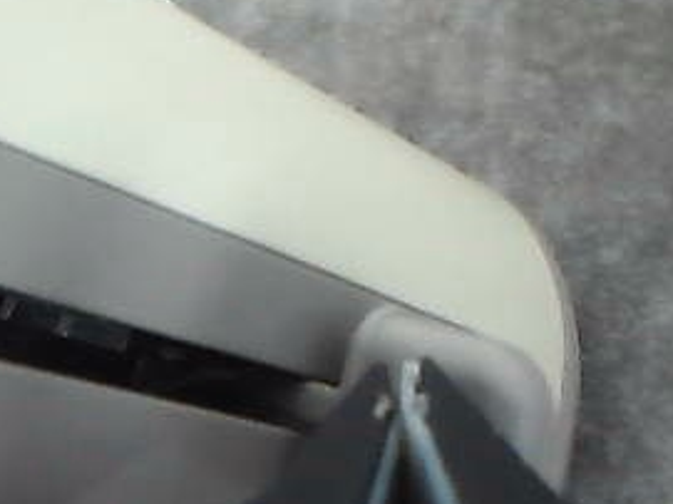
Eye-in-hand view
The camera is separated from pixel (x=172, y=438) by 5.6 inches.
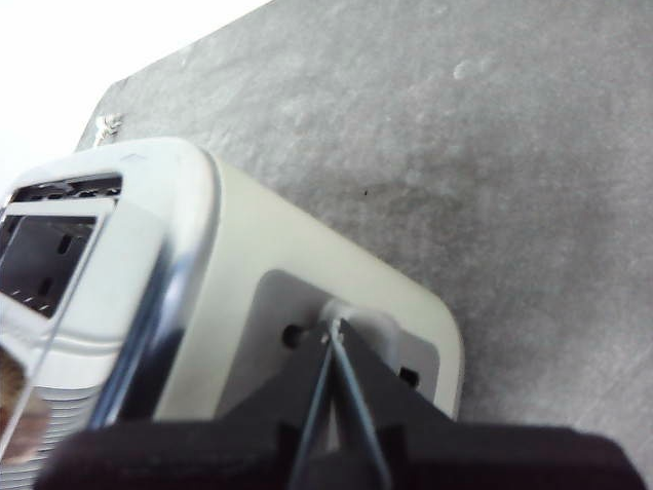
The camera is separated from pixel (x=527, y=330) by 9.4 inches.
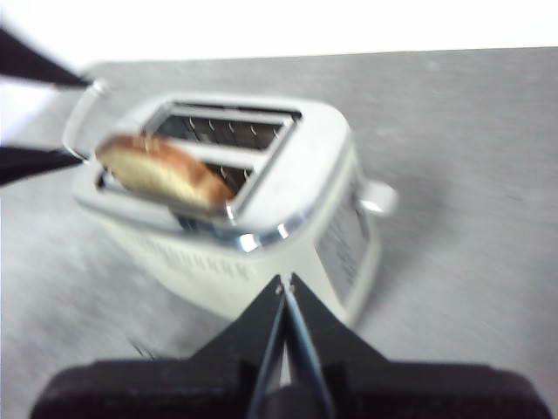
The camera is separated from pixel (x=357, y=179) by 12.5 inches.
